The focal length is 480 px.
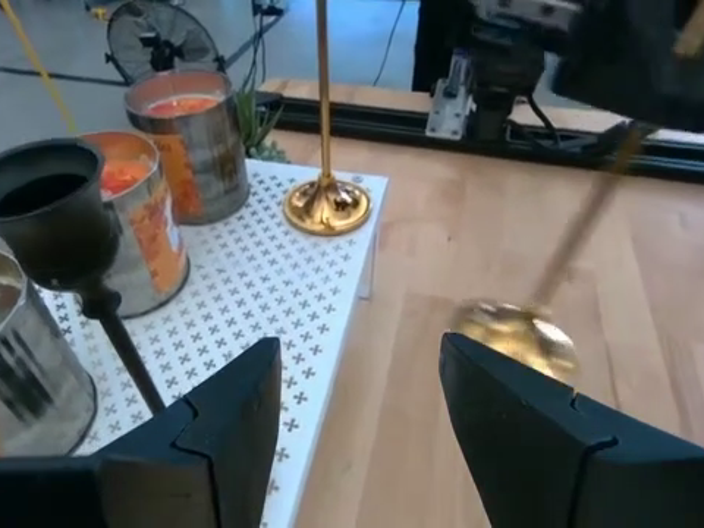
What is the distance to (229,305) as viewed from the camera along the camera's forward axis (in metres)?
0.290

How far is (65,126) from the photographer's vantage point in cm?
228.9

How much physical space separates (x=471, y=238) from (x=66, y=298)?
1.360 ft

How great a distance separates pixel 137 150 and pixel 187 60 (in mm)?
2296

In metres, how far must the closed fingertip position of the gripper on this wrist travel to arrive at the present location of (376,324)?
0.349

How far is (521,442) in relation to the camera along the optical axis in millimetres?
75

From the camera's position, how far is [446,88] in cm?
76.3

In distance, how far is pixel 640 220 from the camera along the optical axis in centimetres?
58.5

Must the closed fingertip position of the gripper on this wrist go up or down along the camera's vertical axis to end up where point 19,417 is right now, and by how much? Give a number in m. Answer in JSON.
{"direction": "down", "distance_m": 0.044}

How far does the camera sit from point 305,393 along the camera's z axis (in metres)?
0.249

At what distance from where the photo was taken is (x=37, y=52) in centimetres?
300.3

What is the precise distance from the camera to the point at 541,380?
82mm

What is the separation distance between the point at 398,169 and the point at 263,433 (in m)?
0.589

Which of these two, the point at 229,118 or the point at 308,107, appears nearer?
the point at 229,118

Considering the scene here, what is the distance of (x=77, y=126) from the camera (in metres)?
2.335

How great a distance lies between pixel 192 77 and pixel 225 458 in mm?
323

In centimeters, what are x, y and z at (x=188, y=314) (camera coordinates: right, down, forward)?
(-10.1, 3.1, 28.4)

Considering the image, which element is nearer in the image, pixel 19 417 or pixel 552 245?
pixel 19 417

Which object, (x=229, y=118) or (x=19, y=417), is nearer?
(x=19, y=417)

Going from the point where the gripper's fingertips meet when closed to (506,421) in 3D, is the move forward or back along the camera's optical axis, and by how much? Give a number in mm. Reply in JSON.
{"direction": "back", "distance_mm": 32}

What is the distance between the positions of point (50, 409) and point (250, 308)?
0.397 feet

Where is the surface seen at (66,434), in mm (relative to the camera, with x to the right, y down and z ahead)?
(-136, 81, 213)

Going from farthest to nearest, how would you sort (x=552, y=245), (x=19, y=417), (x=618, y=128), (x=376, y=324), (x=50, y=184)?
1. (x=618, y=128)
2. (x=552, y=245)
3. (x=376, y=324)
4. (x=19, y=417)
5. (x=50, y=184)

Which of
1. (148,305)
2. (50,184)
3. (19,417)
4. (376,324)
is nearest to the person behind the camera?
(50,184)

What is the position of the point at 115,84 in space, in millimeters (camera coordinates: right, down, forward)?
(-1396, -1059, 2682)

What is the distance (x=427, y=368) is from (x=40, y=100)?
2.931 metres

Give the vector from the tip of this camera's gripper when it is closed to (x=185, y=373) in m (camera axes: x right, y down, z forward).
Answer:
(-0.093, 0.040, 0.145)
